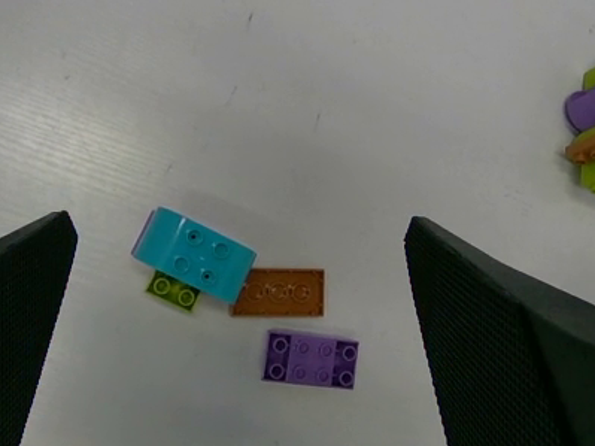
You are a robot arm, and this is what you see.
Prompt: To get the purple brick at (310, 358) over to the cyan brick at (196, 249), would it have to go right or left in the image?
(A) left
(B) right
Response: (A)

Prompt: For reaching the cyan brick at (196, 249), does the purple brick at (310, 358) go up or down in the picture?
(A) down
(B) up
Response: (B)

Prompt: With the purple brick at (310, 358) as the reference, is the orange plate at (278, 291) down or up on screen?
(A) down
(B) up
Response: (B)

